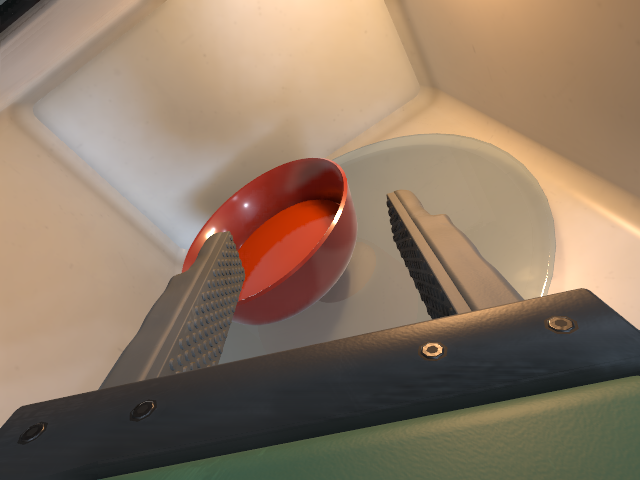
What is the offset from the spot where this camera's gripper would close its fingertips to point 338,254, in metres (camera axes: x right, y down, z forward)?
(0.015, 0.011, 0.073)

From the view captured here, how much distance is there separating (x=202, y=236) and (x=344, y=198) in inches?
5.44

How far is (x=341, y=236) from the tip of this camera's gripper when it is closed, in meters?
0.073

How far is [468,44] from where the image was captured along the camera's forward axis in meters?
0.295

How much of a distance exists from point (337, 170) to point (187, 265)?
136mm

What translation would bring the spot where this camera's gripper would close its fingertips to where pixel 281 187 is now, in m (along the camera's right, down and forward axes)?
(-0.030, -0.043, 0.164)

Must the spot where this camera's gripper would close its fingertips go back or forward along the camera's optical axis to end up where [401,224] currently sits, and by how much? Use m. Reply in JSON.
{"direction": "back", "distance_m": 0.037}

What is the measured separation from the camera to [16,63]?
0.335 feet

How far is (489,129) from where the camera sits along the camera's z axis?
13.36 inches

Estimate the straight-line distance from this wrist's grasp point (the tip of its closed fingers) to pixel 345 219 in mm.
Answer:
77

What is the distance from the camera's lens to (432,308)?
0.124 meters

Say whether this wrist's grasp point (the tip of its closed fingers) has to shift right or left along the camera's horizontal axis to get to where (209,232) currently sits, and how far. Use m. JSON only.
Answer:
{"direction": "left", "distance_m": 0.089}

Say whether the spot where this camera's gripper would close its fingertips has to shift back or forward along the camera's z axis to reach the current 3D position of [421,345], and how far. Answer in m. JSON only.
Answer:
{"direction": "back", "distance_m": 0.117}

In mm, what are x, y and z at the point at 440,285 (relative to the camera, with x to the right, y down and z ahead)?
(31, 12, 104)

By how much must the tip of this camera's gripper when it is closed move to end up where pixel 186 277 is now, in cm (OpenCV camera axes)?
(-4.4, 1.5, -4.1)

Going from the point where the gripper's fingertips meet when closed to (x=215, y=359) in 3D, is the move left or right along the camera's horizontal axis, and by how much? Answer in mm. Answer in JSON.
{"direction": "left", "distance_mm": 31}

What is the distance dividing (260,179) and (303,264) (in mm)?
136

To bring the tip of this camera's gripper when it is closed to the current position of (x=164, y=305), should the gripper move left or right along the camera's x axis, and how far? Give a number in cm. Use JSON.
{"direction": "left", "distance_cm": 4.6}

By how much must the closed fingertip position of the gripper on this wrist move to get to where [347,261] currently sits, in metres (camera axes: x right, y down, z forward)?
(0.021, 0.016, 0.087)

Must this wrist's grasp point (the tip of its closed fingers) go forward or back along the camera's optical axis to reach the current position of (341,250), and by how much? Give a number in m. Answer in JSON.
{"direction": "forward", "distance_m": 0.075}
